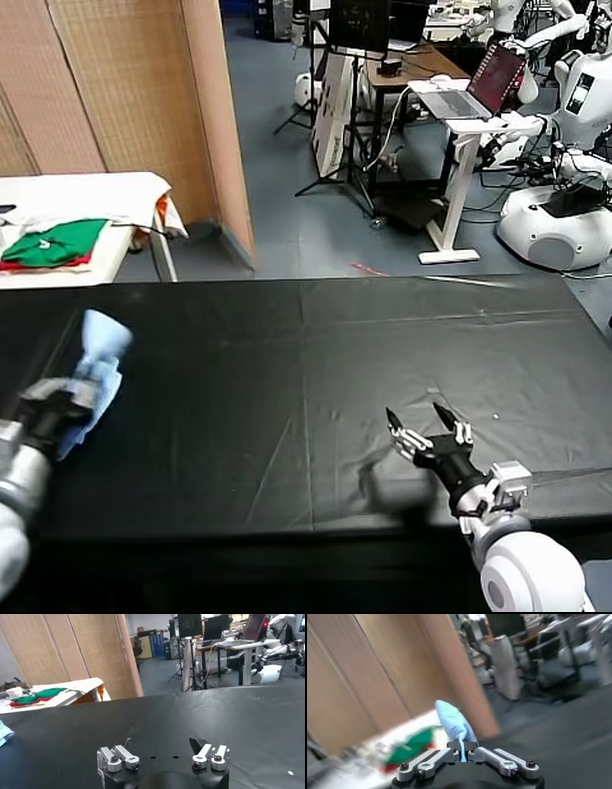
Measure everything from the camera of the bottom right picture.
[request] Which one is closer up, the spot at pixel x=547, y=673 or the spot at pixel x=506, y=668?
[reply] spot at pixel x=506, y=668
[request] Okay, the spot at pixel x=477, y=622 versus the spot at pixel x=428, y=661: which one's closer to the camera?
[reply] spot at pixel x=428, y=661
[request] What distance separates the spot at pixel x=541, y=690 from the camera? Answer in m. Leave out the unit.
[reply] 2.59
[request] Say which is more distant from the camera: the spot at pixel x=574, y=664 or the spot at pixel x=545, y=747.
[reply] spot at pixel x=574, y=664
